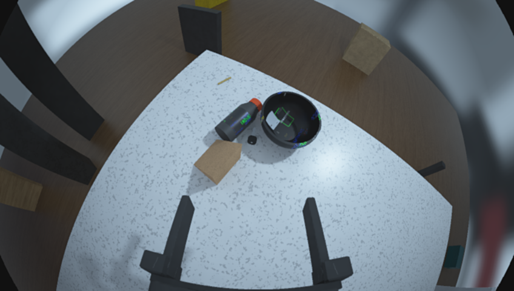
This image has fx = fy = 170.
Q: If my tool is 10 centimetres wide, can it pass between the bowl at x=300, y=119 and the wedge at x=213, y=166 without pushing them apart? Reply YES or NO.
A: NO.
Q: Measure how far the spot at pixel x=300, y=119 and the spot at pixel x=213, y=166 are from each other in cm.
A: 21
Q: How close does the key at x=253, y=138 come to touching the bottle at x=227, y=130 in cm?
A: 1
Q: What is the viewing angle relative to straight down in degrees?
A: 24
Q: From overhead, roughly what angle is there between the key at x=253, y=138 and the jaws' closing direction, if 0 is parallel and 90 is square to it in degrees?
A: 80
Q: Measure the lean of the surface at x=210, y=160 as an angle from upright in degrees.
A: 41
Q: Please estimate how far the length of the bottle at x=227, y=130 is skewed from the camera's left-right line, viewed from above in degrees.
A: 50
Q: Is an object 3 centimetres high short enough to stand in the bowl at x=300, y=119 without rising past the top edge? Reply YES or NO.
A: YES.
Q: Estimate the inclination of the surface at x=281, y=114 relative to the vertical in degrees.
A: 53
